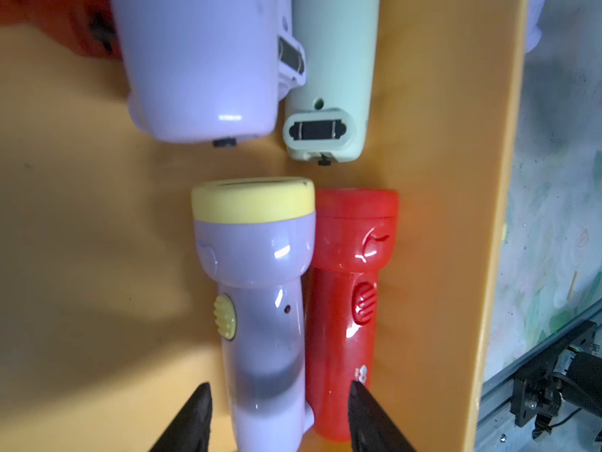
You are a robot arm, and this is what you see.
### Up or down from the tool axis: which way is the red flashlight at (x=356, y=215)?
up

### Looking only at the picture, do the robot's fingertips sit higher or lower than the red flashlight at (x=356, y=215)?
lower

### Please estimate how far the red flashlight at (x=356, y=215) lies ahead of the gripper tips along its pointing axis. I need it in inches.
about 1.2 inches

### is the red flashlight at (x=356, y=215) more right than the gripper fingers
yes

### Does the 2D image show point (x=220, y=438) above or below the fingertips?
below

